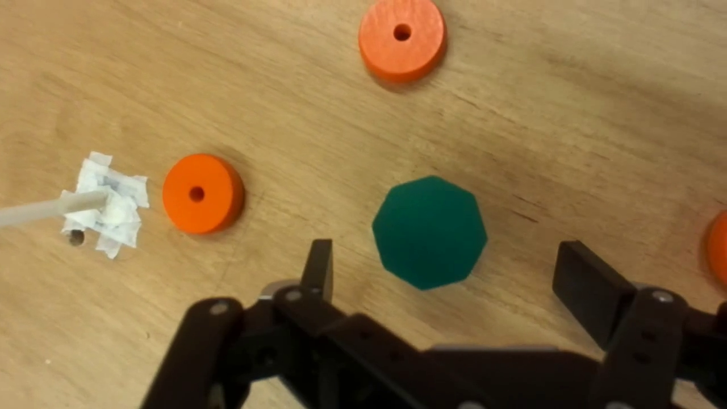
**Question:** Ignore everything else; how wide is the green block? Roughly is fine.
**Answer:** Close to 4cm.

